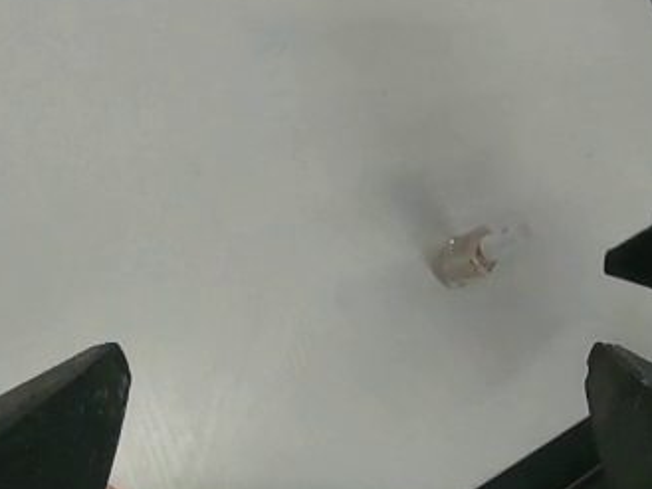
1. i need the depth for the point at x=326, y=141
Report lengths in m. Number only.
0.486
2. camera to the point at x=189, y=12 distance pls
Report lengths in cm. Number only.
46.2
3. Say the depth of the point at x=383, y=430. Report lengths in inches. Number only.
17.3
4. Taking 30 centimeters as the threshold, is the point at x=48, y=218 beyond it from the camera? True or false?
true
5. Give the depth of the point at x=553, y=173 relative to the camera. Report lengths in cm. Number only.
60.2
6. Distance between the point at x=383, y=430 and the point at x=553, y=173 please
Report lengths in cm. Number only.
27.2
